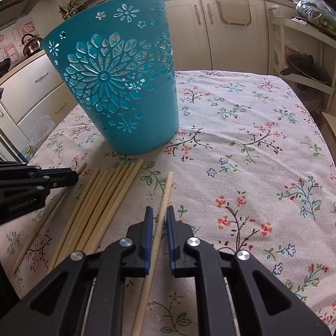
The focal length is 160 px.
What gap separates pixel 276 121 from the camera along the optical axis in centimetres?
17.3

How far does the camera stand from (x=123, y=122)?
145mm

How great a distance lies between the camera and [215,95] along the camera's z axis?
0.774 feet

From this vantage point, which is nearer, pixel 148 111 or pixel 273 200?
pixel 273 200

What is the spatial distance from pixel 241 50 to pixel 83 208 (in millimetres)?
1056

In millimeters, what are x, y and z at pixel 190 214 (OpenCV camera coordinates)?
(19, 38, 126)

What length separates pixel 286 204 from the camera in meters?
0.107

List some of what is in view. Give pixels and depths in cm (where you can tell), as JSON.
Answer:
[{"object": "kettle", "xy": [31, 42]}, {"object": "floral tablecloth", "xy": [251, 155], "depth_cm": 14.9}, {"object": "teal cut-out bucket", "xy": [129, 108], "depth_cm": 13.3}]

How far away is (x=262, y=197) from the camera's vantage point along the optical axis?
119 mm

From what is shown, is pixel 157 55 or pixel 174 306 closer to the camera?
pixel 174 306

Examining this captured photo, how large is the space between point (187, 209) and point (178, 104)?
172 millimetres

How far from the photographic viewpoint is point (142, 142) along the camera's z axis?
0.171 m

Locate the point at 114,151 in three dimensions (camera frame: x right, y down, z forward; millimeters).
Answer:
(-70, -21, 197)

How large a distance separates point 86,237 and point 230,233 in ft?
0.414

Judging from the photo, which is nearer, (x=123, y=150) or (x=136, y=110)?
(x=136, y=110)

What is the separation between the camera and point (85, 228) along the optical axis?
13.3cm

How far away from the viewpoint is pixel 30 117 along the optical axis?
30.82 inches
